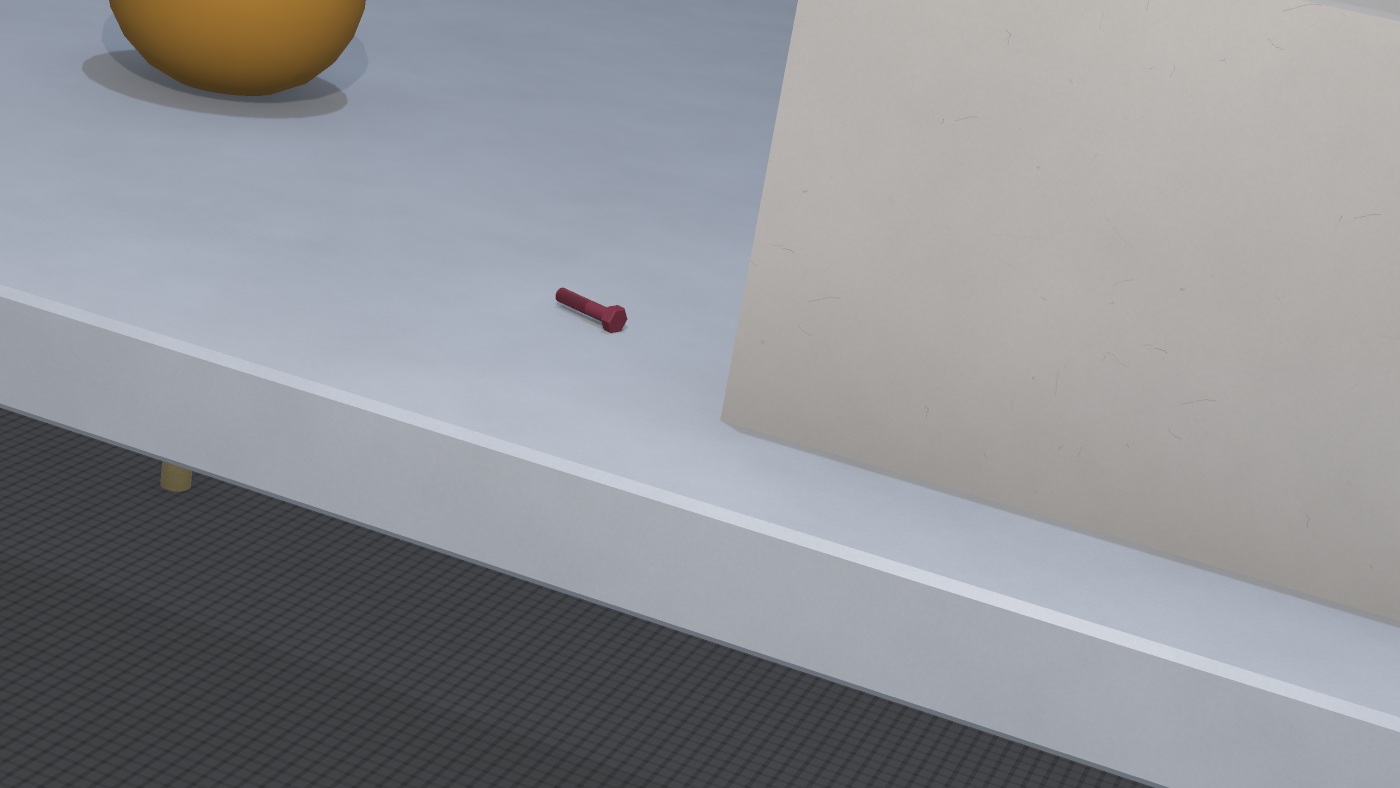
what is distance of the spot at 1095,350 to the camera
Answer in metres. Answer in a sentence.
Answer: The spot at 1095,350 is at a depth of 0.467 m.
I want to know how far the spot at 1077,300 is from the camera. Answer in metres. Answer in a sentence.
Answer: The z-distance from the camera to the spot at 1077,300 is 0.466 m.
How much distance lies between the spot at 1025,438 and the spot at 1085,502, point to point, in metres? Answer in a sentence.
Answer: The estimated distance from the spot at 1085,502 to the spot at 1025,438 is 0.019 m.
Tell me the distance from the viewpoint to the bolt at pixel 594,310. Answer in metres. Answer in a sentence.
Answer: In camera coordinates, the bolt at pixel 594,310 has a depth of 0.552 m.
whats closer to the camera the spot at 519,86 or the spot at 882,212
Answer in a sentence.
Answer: Of the two, the spot at 519,86 and the spot at 882,212, the one nearest the camera is the spot at 882,212.
